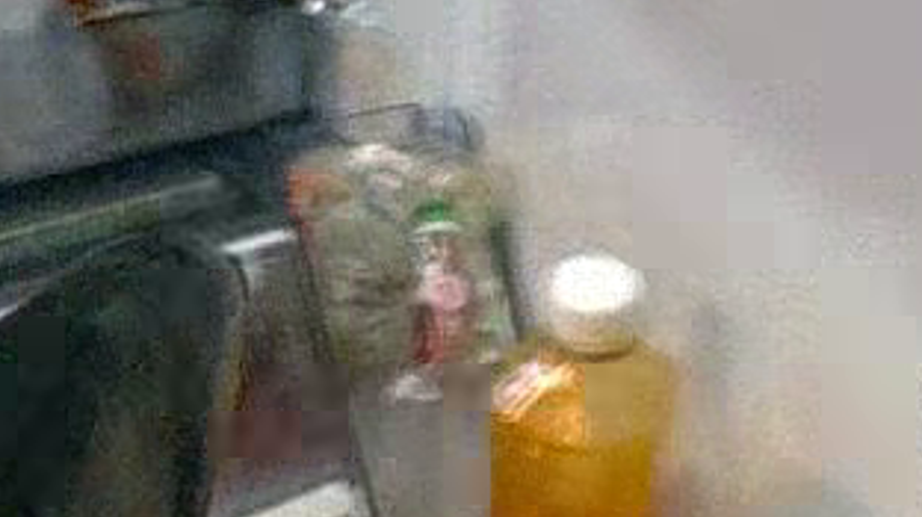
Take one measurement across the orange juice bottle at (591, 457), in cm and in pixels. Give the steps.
Physical size: about 5.8 cm
Opposite edges: (491, 452), (665, 462)
Size in the image = sqrt((665 - 491)^2 + (462 - 452)^2) = 174 px
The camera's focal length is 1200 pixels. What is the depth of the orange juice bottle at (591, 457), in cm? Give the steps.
Distance = focal length * physical size / size in the image = 1200 * 5.8 / 174 = 40.0 cm
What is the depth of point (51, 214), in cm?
77.9
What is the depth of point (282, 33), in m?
0.831
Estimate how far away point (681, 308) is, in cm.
43.3
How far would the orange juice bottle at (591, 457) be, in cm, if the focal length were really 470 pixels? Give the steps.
Distance = focal length * physical size / size in the image = 470 * 5.8 / 174 = 15.7 cm
